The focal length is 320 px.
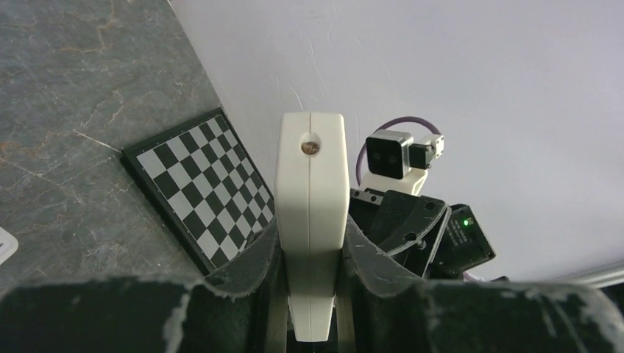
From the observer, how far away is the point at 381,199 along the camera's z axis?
298mm

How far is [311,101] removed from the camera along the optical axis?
0.753 meters

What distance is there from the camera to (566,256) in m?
0.749

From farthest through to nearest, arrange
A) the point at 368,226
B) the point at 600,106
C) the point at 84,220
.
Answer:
1. the point at 600,106
2. the point at 84,220
3. the point at 368,226

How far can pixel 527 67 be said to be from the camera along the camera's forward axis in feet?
2.138

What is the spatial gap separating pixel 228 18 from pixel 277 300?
78.3cm

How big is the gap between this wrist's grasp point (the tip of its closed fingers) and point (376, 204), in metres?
0.159

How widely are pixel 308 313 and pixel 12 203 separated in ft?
1.050

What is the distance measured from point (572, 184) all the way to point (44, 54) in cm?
96.6

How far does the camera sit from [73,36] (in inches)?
16.85

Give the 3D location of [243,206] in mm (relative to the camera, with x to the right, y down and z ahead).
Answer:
(-144, 56, 618)

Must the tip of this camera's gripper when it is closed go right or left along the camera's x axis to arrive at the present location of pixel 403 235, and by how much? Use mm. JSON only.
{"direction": "right", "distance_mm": 66}

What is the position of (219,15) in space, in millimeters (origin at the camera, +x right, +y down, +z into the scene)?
(-227, -378, 737)

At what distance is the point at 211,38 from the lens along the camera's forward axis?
29.63 inches

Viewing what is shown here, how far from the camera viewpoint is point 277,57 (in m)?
0.740

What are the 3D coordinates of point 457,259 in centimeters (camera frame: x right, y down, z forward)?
(13.8, 8.1, 31.3)

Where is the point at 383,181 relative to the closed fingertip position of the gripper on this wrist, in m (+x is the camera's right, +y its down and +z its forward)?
(0.068, -0.015, 0.170)

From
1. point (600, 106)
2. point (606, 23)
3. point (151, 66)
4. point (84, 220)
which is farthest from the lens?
point (600, 106)

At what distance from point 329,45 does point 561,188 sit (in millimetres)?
613

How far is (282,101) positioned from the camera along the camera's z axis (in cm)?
76.3

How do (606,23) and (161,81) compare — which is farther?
(606,23)

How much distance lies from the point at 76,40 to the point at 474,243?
1.830 feet

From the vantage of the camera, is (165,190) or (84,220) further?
(165,190)

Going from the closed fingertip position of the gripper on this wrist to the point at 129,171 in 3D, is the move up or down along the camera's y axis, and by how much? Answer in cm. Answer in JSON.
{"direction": "up", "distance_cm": 2.6}

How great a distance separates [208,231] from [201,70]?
40.8cm

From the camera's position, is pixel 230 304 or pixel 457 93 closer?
pixel 230 304

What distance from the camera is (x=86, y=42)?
445 millimetres
